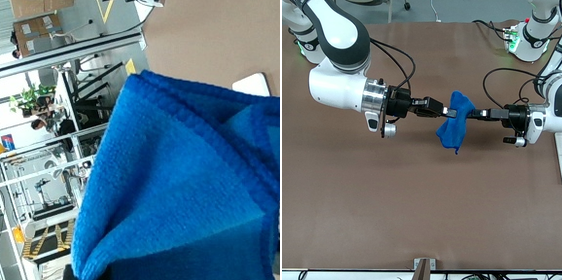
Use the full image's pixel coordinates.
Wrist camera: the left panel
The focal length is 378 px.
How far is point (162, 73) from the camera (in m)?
1.24
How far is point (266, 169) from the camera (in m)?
0.15
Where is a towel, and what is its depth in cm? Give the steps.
Pixel: (188, 225)
Endpoints: (93, 164), (279, 208)
Apparent size = sqrt((279 - 93)^2 + (208 - 164)^2) = 191 px
Real size ≈ 7.8 cm
Distance from the camera = focal length * real size / apparent size = 378 * 7.8 / 191 = 15.4 cm
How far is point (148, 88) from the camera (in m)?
0.15
